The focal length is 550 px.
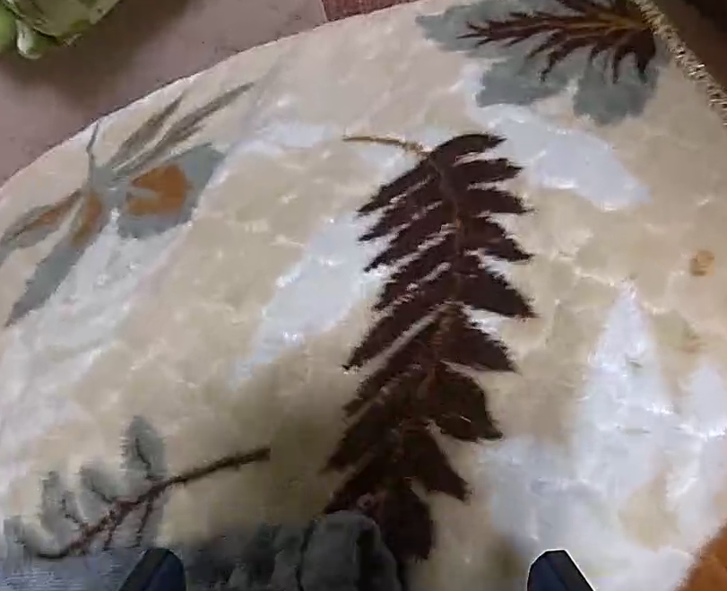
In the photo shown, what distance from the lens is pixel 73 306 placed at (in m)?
0.218

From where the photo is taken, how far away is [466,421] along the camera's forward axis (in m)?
0.149

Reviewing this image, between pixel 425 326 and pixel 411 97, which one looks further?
pixel 411 97

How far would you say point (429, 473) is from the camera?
14.3cm

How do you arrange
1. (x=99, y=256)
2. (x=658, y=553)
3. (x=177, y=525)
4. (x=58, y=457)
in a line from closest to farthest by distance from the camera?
(x=658, y=553) → (x=177, y=525) → (x=58, y=457) → (x=99, y=256)

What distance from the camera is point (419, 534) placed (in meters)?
0.134

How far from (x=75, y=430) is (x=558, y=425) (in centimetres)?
16.5

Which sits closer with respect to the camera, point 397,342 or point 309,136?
point 397,342

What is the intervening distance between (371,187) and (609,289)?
0.095m

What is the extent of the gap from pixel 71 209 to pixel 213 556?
0.211m

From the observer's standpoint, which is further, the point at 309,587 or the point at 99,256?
the point at 99,256

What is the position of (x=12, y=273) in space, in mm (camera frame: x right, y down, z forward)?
(-185, -20, 251)

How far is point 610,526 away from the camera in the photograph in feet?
0.399

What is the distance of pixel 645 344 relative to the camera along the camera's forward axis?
0.147 meters

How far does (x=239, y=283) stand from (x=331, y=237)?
0.121 feet

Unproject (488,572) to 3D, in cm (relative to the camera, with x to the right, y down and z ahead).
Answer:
(3.3, 6.9, 12.4)

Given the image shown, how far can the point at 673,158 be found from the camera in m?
0.187

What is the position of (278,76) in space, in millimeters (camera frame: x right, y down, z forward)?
(-44, -118, 275)

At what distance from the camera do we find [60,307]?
0.221 m

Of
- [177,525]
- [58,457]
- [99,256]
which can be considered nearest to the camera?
[177,525]

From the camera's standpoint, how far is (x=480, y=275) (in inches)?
6.83

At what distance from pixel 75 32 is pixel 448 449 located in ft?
0.942

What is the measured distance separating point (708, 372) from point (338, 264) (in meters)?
0.125
